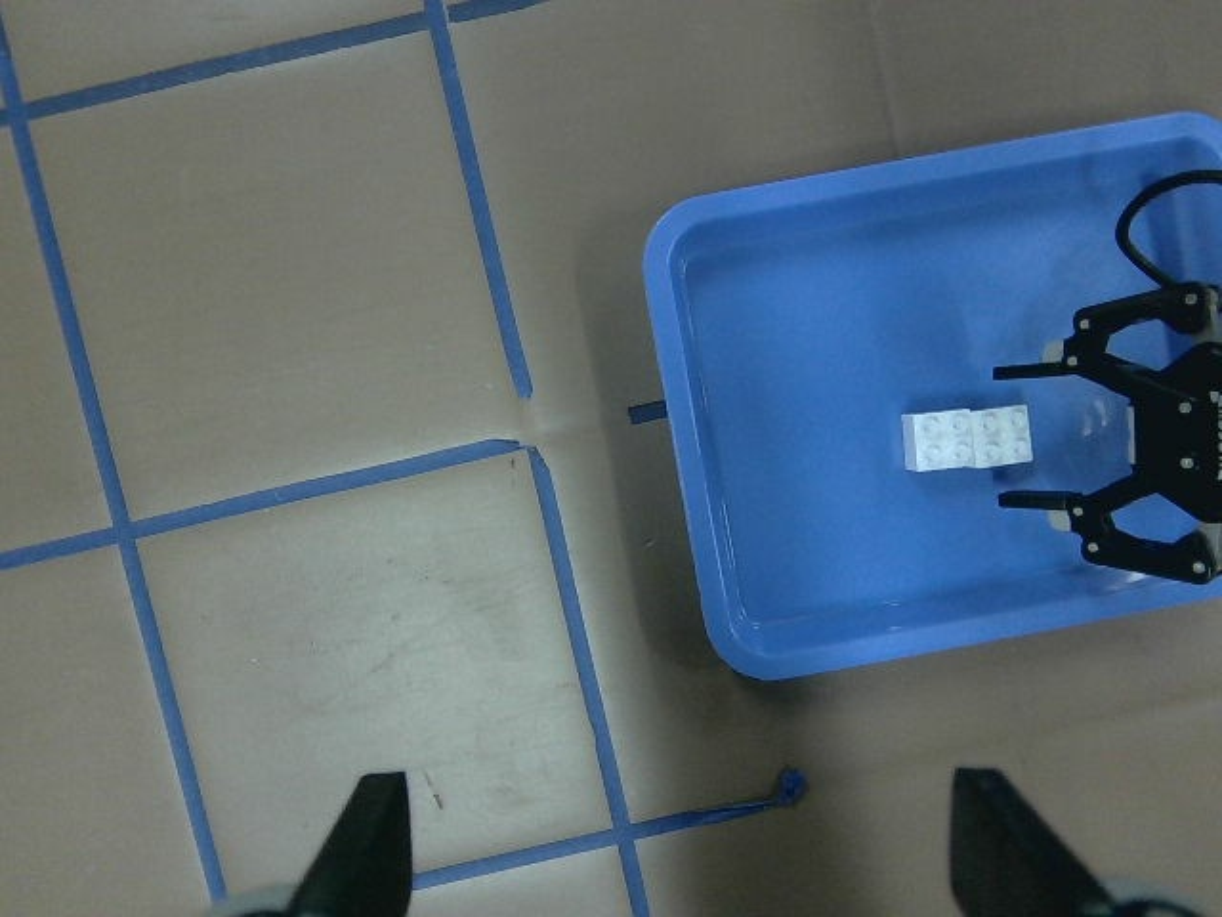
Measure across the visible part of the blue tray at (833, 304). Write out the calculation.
Real size ≈ 26.4 cm
Edges: (925, 156), (1009, 634)
Size in pixels = √((1009 - 925)² + (634 - 156)²) = 485 px
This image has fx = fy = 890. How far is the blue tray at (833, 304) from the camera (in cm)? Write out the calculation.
Depth = focal length · real size / size in pixels = 890 · 26.4 / 485 = 48.4 cm
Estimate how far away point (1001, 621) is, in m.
0.490
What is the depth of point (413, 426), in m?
0.505
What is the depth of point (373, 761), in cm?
51.5
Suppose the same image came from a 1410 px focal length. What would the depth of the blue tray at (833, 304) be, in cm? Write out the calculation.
Depth = focal length · real size / size in pixels = 1410 · 26.4 / 485 = 76.8 cm
